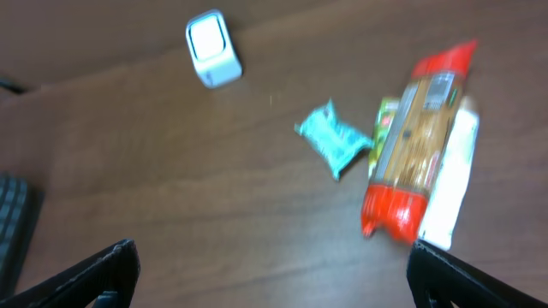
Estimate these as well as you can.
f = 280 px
<question>the camera and pixel 53,190 less than 50 cm apart? Format: JSON</question>
<answer>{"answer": false}</answer>
<question>how far away is pixel 486,219 from the camera in this shot
(Unit: centimeters) Format: JSON</question>
<answer>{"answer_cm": 36.9}</answer>
<question>Can you tell me whether pixel 141,42 or pixel 307,70 is closer to the camera? Format: JSON</question>
<answer>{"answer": "pixel 307,70"}</answer>
